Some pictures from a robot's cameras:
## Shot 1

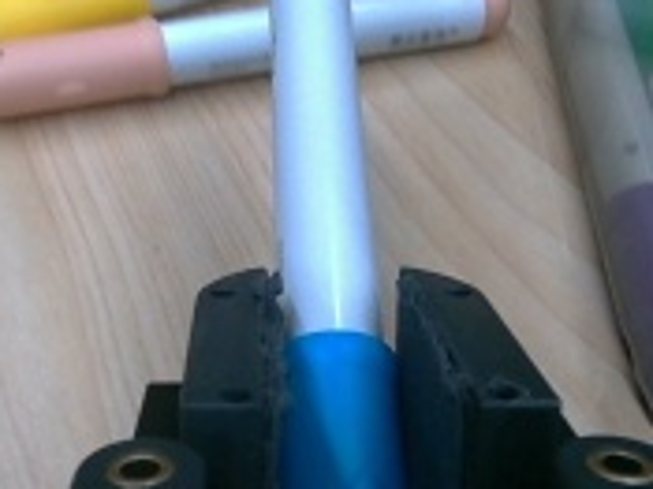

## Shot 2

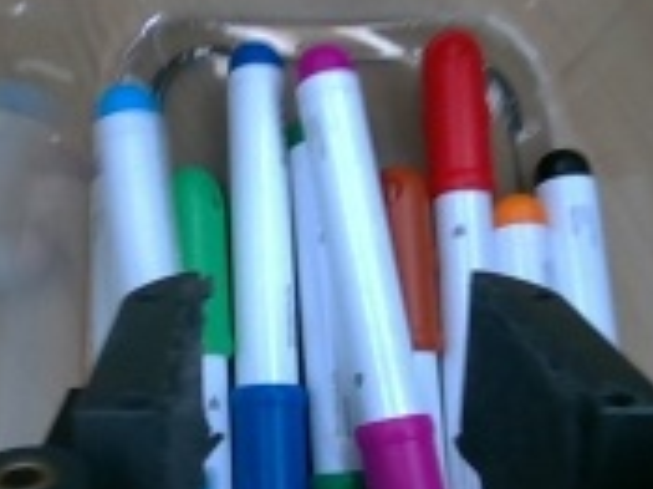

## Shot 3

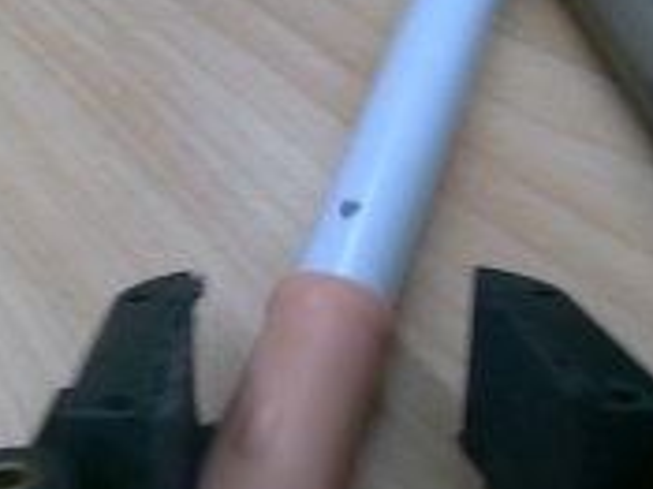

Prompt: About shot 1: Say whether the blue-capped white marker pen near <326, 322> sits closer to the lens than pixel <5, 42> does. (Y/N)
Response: Y

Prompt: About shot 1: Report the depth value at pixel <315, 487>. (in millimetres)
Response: Roughly 88 mm

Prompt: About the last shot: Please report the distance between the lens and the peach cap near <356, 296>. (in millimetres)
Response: Roughly 108 mm

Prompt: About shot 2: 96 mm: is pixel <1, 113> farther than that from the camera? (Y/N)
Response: Y

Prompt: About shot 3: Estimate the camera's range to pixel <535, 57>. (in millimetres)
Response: Roughly 149 mm

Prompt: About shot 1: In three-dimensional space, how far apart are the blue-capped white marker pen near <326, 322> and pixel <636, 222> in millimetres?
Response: Roughly 90 mm

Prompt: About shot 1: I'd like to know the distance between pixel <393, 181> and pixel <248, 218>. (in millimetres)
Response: Roughly 35 mm

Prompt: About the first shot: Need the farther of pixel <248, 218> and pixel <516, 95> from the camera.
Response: Pixel <516, 95>

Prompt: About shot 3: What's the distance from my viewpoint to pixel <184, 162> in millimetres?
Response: Roughly 134 mm

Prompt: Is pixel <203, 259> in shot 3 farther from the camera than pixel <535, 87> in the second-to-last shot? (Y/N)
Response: N

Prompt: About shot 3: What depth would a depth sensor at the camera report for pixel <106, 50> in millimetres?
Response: Roughly 148 mm

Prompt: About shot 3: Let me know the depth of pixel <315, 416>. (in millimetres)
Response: Roughly 95 mm

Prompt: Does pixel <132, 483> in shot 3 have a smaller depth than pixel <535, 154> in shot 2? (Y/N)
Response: Y

